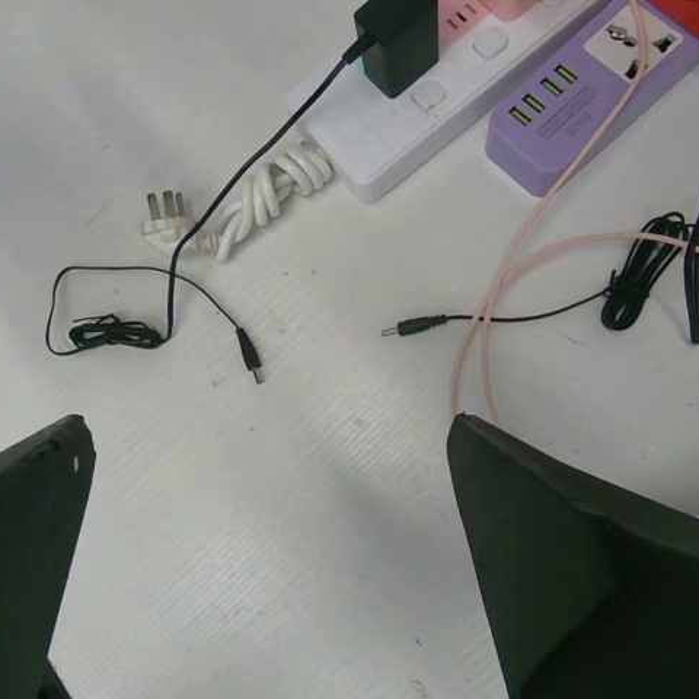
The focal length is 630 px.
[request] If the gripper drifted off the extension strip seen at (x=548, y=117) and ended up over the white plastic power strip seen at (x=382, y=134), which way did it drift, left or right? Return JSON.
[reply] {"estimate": "left"}
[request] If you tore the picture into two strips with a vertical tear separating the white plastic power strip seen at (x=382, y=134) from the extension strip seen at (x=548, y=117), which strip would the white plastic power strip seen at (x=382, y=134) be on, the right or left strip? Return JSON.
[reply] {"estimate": "left"}
